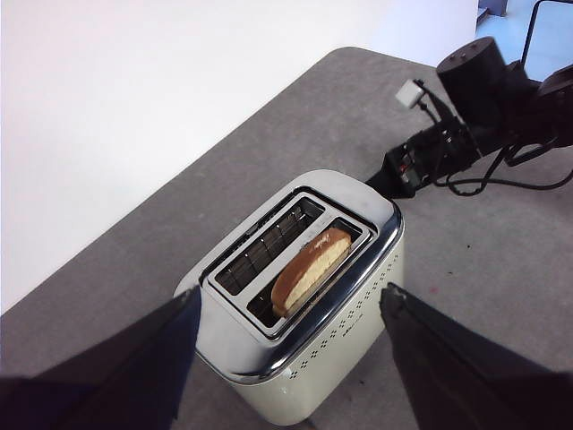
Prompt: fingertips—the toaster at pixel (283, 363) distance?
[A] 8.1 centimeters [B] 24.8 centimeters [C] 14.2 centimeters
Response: B

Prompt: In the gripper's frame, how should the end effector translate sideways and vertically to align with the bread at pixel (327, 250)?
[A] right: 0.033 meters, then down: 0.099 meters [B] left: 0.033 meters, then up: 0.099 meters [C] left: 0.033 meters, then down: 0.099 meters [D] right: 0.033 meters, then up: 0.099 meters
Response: A

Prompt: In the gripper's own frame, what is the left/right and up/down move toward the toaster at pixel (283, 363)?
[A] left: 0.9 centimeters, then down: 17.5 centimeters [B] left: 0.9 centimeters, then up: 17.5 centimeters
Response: A

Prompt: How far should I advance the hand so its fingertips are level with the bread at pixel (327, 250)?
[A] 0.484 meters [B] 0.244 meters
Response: B

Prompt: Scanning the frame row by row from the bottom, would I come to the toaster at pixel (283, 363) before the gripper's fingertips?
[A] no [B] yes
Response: B

